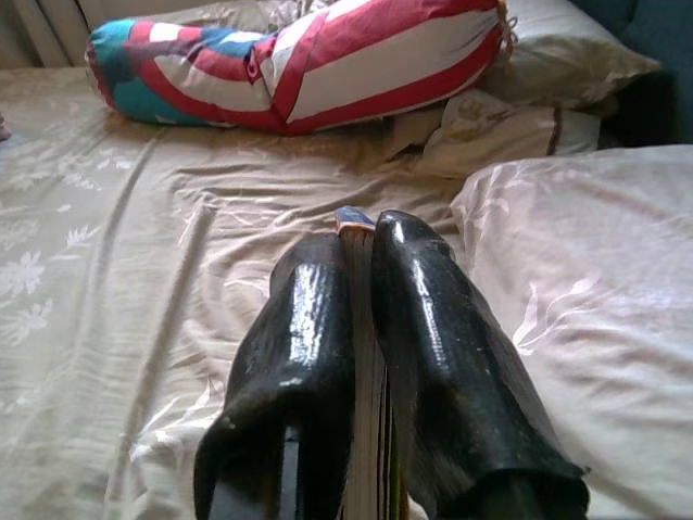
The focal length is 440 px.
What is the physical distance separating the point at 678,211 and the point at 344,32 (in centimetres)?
54.1

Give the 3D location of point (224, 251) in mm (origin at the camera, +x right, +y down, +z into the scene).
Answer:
(-182, -13, 638)

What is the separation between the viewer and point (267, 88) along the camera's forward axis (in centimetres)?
82.9

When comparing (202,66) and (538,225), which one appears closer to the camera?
(538,225)

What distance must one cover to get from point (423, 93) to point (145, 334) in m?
0.553

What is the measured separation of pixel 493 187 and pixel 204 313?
0.408 meters

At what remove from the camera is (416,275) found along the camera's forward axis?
6.9 cm

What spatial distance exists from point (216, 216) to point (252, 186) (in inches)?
3.72

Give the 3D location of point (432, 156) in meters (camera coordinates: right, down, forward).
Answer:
(0.151, -0.181, 0.761)

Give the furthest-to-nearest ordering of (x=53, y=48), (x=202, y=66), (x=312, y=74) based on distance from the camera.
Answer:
(x=53, y=48), (x=202, y=66), (x=312, y=74)

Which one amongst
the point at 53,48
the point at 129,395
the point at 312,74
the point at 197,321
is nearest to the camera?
the point at 129,395

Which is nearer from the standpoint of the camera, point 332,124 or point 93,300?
point 93,300

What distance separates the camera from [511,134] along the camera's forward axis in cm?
74.1

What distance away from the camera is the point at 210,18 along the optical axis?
108.5cm

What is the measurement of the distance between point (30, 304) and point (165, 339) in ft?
0.707

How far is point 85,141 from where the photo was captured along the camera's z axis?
3.035 ft

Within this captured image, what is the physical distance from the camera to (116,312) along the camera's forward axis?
556 mm

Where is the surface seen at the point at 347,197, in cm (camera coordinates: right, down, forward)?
(-0.1, -10.5, 72.3)

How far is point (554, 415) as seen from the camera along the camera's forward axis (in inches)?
13.99

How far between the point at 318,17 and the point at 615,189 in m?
0.561

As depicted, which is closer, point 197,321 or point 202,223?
point 197,321

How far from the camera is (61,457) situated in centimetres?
40.9

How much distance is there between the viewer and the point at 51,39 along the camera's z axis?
1.279m
